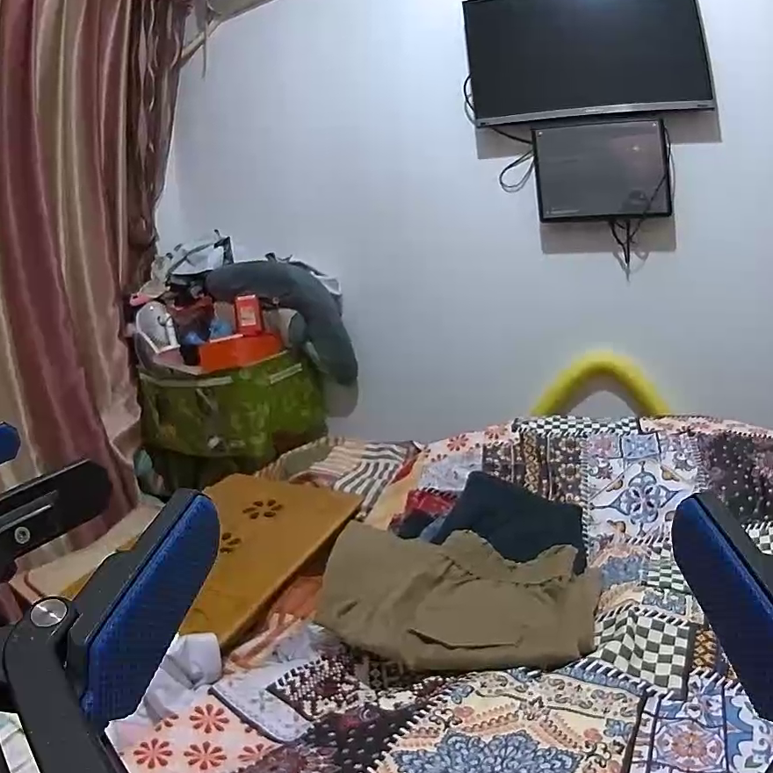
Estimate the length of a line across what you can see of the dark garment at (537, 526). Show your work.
Real span: about 18.5 cm
Endpoints: (454, 506), (583, 538)
Apparent span = sqrt((583 - 454)^2 + (538 - 506)^2) = 133 px
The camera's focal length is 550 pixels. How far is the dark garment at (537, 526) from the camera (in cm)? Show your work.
Depth = focal length * real span / apparent span = 550 * 18.5 / 133 = 76.5 cm
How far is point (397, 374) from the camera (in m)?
1.93
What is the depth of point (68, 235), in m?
1.56
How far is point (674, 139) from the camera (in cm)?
142.9
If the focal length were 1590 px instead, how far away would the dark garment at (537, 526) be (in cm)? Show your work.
Depth = focal length * real span / apparent span = 1590 * 18.5 / 133 = 221.2 cm
